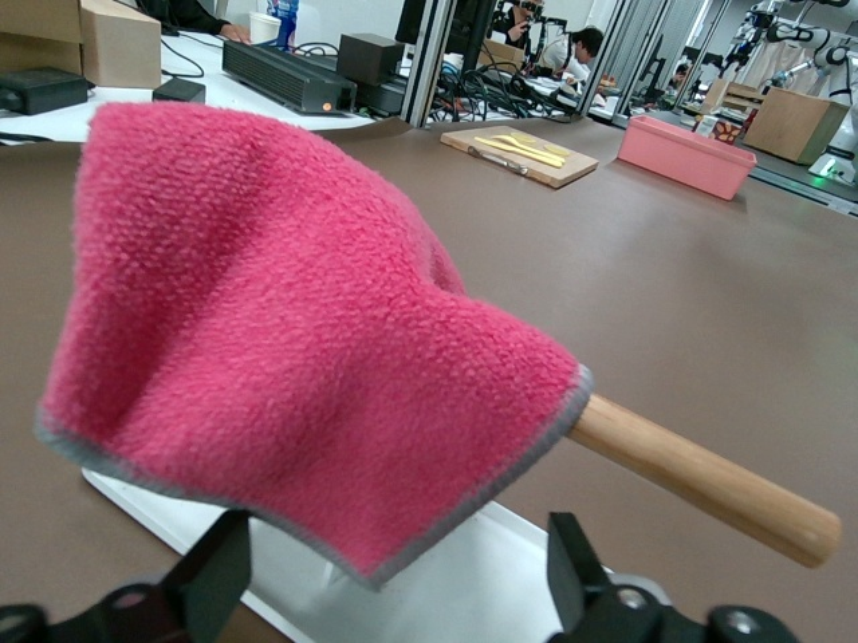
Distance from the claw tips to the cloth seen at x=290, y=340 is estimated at 7.5 cm.
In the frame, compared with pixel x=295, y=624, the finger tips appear higher.
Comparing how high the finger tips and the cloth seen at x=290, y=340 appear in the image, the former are lower.
